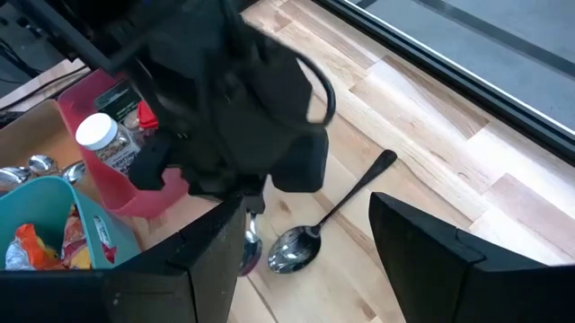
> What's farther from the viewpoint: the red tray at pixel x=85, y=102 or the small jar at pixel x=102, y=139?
red tray
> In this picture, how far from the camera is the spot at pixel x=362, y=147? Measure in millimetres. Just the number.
386
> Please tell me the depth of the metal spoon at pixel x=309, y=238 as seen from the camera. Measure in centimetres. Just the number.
33.5
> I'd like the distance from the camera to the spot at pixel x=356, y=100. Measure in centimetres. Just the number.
42.2
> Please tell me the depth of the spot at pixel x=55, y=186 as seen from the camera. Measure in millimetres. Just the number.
312
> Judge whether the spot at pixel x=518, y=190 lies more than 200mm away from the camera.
yep
